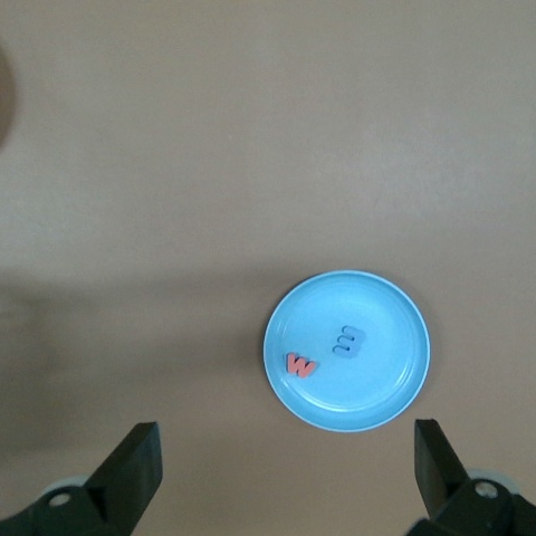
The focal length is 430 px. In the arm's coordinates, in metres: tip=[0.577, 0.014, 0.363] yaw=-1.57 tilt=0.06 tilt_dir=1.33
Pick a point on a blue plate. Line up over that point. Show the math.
Blue plate: pixel (345, 348)
Where the gripper would land: (321, 289)
Error right in the picture: about 0.028 m
Error up in the picture: about -0.075 m
Picture right, in the arm's axes = (cos(yaw), sin(yaw)) = (cos(-1.57), sin(-1.57)) = (0.001, -1.000)
Picture up, in the arm's axes = (-sin(yaw), cos(yaw)) = (1.000, 0.001)
Move = error right * picture right + error up * picture up = 0.028 * (0.001, -1.000) + (-0.075) * (1.000, 0.001) = (-0.075, -0.028) m
Target = tip + move = (0.577, 0.014) + (-0.075, -0.028) = (0.502, -0.014) m
Length of the move = sqrt((-0.075)^2 + (-0.028)^2) = 0.080 m
Already lined up (within 0.02 m)? 0.080 >= 0.02, so no
